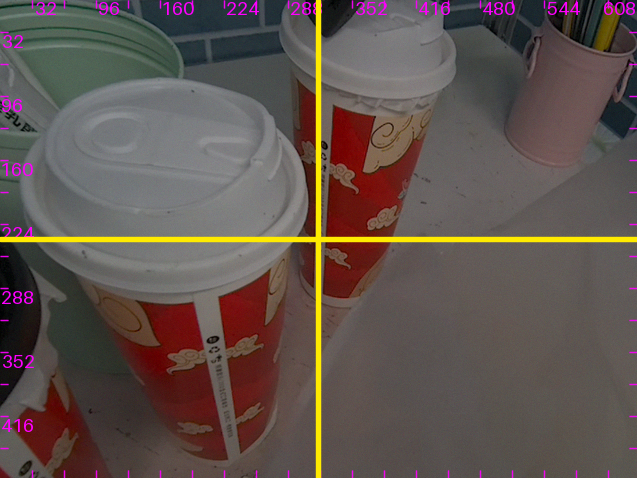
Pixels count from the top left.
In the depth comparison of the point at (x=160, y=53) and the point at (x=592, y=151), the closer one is the point at (x=160, y=53).
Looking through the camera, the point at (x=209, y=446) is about 26.9 cm away.
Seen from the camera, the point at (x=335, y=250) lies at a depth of 33.0 cm.
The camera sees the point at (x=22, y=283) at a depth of 16.0 cm.
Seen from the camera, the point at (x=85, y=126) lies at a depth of 18.5 cm.
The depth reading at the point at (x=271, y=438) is 30.2 cm.
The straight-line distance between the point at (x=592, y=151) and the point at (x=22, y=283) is 55.3 cm.
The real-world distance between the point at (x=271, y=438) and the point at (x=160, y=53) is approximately 20.4 cm.
